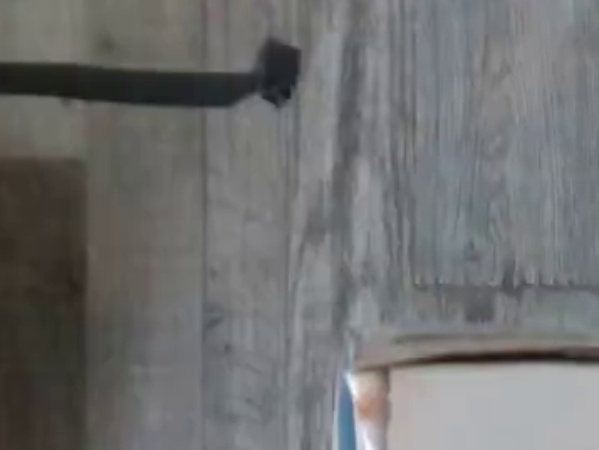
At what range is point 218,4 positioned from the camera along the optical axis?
22.51 inches

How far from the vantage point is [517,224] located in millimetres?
547

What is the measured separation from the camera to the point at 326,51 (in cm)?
56.3

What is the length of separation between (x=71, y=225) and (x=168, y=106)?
0.086m

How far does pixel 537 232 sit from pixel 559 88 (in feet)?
0.260

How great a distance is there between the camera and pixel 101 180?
1.893 ft

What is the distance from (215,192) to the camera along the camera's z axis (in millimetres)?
568

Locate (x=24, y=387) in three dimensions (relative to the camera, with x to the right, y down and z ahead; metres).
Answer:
(-0.154, 0.091, 0.579)

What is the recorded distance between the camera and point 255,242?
564mm

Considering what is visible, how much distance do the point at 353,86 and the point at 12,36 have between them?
19.2cm

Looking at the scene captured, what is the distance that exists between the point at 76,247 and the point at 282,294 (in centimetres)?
11.9

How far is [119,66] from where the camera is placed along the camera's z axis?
1.896ft

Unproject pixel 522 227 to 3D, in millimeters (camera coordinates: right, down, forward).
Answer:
(122, 1, 546)

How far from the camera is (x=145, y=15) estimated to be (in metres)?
0.577

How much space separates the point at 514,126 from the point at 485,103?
2.0 centimetres

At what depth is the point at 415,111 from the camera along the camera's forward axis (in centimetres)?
55.5

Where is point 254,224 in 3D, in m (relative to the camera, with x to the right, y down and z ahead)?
(-0.025, 0.000, 0.564)

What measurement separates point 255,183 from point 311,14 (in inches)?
3.84
